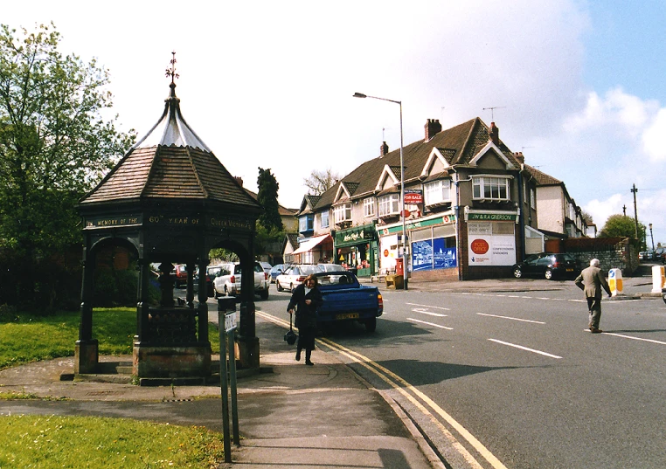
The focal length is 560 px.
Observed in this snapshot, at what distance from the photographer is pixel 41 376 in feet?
34.0

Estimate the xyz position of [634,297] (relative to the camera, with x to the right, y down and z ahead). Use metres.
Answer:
(12.61, 2.63, 23.47)

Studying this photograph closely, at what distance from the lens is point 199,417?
7113 mm

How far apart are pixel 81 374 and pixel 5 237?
8.71 m

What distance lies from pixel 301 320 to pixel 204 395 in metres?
3.17

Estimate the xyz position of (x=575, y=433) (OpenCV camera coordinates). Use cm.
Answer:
(261, 215, 605)

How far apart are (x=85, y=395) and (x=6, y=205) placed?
10.3 metres

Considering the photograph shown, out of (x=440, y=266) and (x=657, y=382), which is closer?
(x=657, y=382)

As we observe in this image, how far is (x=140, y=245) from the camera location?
10.0m

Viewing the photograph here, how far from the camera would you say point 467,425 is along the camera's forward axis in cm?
660

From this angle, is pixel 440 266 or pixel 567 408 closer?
pixel 567 408

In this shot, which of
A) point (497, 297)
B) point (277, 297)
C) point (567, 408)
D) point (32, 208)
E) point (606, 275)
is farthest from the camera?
point (606, 275)

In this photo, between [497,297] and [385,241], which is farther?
[385,241]

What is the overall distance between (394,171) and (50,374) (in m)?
40.6

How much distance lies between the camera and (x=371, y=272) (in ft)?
169

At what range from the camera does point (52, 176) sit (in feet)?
58.0

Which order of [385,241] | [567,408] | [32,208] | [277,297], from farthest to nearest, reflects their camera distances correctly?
1. [385,241]
2. [277,297]
3. [32,208]
4. [567,408]

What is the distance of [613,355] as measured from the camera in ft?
34.2

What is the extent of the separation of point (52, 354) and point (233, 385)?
872cm

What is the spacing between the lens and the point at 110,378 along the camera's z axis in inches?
395

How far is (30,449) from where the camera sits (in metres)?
5.09

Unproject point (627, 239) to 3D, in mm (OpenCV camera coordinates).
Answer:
(21200, 378, 40500)

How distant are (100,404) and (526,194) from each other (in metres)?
41.2
